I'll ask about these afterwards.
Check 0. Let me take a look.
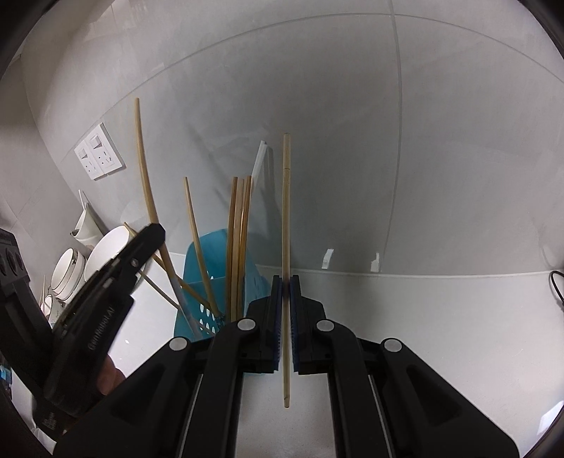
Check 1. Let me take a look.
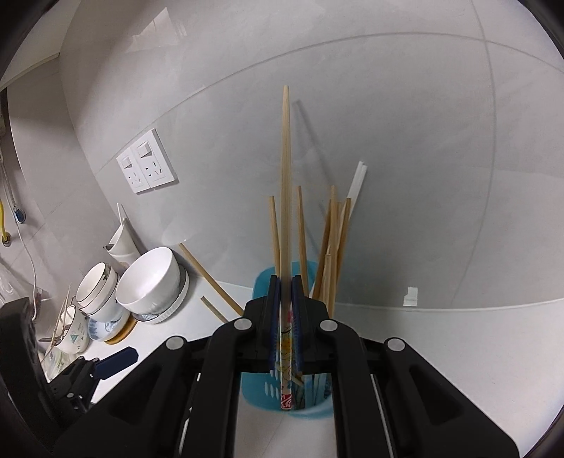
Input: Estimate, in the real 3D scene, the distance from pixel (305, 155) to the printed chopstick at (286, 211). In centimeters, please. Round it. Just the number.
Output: 9
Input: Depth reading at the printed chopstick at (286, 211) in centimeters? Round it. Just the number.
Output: 13
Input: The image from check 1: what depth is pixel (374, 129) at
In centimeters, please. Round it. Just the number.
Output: 15
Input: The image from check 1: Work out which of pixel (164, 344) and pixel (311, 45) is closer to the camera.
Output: pixel (164, 344)
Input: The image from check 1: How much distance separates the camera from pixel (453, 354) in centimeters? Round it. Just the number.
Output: 19
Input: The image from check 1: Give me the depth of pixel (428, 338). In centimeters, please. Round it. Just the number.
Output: 23
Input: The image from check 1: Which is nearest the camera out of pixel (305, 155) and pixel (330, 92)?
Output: pixel (330, 92)
